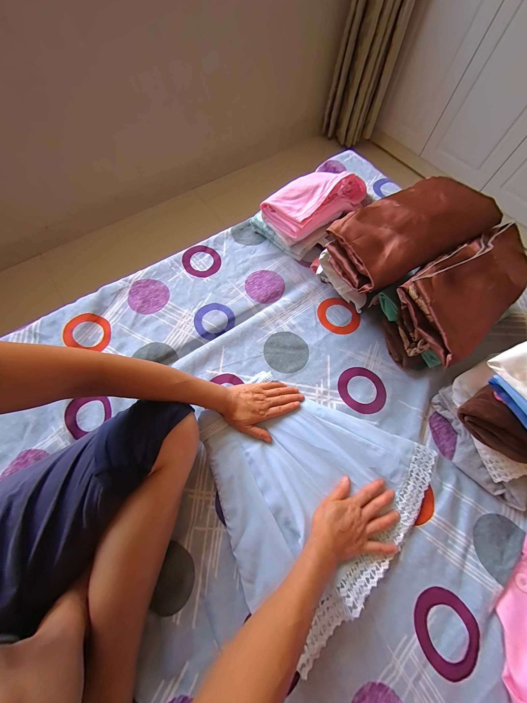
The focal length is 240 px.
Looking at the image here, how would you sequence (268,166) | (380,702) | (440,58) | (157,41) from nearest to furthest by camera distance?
(380,702) < (157,41) < (440,58) < (268,166)

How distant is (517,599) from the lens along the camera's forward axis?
35.8cm

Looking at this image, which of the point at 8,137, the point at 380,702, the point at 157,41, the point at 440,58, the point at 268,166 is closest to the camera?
the point at 380,702

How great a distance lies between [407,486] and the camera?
1.315 ft

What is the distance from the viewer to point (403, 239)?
0.384 m

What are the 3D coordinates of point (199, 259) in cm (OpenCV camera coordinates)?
(-16.0, -23.0, 59.7)

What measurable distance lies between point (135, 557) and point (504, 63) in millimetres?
1754

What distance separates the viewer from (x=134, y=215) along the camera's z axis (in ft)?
4.052

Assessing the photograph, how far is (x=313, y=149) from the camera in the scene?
1431mm

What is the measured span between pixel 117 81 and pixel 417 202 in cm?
87.7

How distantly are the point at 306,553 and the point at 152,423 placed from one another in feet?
0.896

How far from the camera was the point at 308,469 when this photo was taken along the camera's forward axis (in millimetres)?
418

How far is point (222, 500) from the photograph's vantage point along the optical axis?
0.389 metres

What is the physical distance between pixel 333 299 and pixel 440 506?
1.420ft

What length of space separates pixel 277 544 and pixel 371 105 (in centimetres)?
183.4

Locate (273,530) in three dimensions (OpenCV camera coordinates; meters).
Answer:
(0.016, 0.274, 0.366)

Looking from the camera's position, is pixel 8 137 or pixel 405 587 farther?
pixel 8 137

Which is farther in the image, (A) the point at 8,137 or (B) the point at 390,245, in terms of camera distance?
(A) the point at 8,137

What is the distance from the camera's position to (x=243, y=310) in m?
0.547

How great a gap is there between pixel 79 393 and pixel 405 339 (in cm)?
51.5

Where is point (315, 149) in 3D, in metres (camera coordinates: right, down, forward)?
(0.311, -1.210, 1.430)

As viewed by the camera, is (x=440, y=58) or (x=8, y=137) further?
(x=440, y=58)

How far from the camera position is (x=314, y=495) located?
0.401 metres
